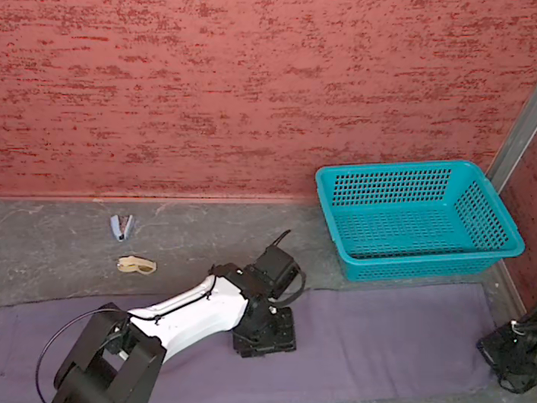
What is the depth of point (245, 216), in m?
1.224
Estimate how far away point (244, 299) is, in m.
0.725
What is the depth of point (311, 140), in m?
1.142
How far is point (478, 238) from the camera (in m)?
1.137
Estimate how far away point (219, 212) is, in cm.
123.2
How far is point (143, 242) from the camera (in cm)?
117.0
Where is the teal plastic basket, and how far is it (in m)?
(416, 217), 1.214 m
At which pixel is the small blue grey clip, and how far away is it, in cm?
(119, 224), 117.1 cm
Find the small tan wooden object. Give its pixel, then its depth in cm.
(130, 263), 110.4 cm
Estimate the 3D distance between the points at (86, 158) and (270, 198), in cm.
42.8
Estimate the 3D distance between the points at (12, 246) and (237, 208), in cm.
49.4
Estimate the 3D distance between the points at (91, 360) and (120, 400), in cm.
5.7
